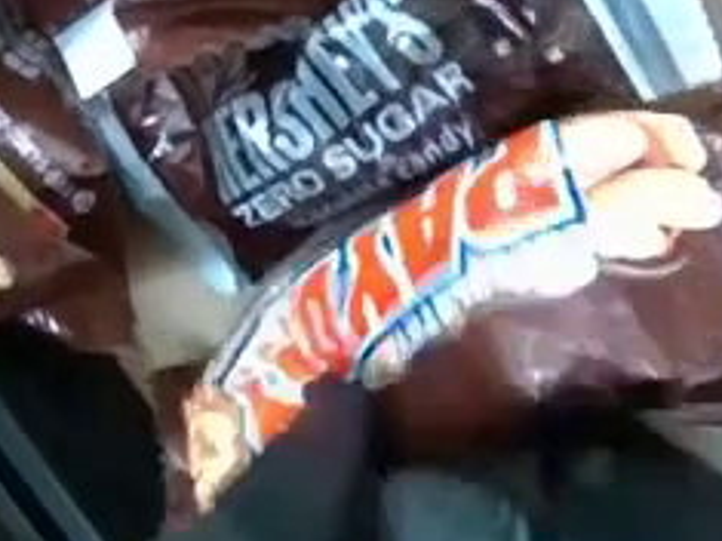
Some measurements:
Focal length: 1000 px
Measured from the camera, the closer of point 437,265 and point 56,262 is point 437,265.
Looking at point 44,315 and the brown payday bar at pixel 533,281, what sits nearer the lens is the brown payday bar at pixel 533,281.
Comparing point 235,499 and point 391,235, the more distant object is point 391,235.
Straight-line distance, the brown payday bar at pixel 533,281 to point 235,499: three centimetres.
The distance from point 391,235 to point 56,262 is five centimetres.
The estimated distance from point 293,130 to point 308,327 is two centimetres.
The distance between the camera and point 308,327 comes out to ten centimetres.
